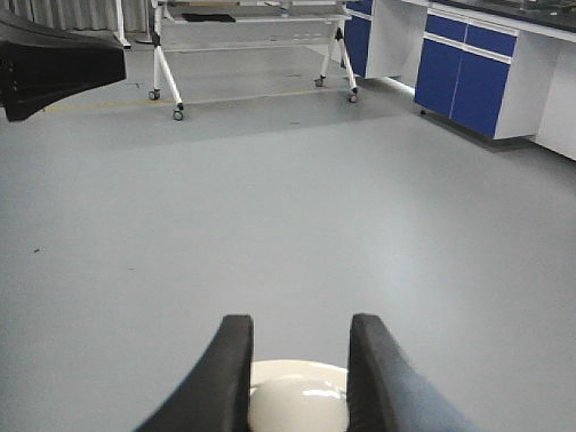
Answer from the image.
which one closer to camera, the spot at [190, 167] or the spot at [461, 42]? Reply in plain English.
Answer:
The spot at [190, 167] is nearer.
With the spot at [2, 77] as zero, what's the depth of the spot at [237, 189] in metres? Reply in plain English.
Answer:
Close to 2.29 m.
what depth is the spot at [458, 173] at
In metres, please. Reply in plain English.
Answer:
Its depth is about 2.90 m.
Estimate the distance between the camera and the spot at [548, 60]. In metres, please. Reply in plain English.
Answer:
Approximately 2.98 m.
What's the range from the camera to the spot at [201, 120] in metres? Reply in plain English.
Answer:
It's about 3.46 m away.
